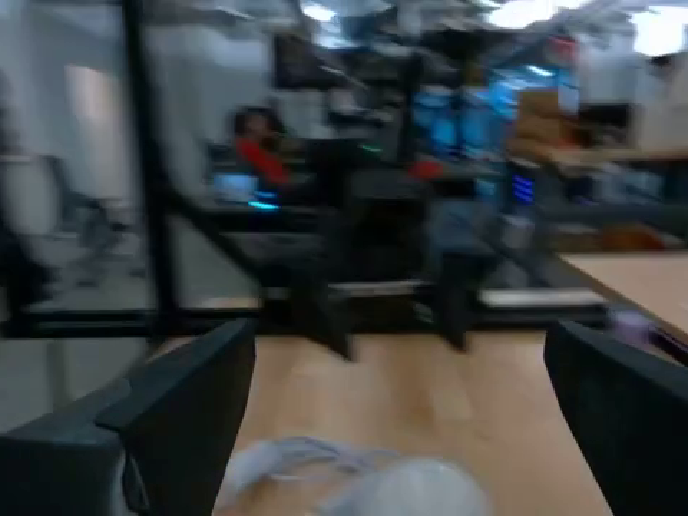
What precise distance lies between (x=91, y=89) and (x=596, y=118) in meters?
3.636

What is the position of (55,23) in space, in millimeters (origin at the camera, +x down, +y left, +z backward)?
(-1806, 2226, -3655)

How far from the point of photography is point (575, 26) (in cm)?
339.5

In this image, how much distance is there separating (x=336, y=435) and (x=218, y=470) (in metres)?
0.422

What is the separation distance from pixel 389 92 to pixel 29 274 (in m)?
0.616

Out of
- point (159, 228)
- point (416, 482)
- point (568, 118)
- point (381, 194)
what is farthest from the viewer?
point (568, 118)

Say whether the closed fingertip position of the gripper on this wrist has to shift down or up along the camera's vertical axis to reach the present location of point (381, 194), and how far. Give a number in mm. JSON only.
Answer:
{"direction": "up", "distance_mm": 68}

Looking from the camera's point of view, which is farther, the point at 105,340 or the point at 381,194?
the point at 105,340

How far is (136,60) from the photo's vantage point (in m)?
0.637

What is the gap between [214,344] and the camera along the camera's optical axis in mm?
91

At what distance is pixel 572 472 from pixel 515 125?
2392 mm

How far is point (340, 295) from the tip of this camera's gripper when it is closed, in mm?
254

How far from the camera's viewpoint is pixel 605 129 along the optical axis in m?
2.400

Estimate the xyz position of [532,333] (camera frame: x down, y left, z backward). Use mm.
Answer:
(117, -292, -717)

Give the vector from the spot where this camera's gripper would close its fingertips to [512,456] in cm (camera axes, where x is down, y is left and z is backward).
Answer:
(17.2, -14.9, -33.7)

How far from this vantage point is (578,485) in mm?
405

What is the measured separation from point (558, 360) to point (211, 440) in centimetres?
7.3

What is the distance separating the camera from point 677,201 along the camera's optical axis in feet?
8.549

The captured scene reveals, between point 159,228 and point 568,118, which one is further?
point 568,118

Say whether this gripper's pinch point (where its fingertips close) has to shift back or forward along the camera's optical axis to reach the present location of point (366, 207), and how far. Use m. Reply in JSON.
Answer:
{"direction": "forward", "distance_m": 0.251}

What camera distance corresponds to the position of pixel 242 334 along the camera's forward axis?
0.101 metres

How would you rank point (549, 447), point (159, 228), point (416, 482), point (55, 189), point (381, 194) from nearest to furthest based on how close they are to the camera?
point (416, 482), point (381, 194), point (549, 447), point (159, 228), point (55, 189)

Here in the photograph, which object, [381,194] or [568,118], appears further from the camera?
[568,118]

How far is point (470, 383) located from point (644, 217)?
7.981ft

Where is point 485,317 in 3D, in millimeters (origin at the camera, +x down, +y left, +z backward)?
(95, -225, -742)

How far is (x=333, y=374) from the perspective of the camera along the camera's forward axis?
0.609 metres

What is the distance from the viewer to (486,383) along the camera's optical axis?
577 mm
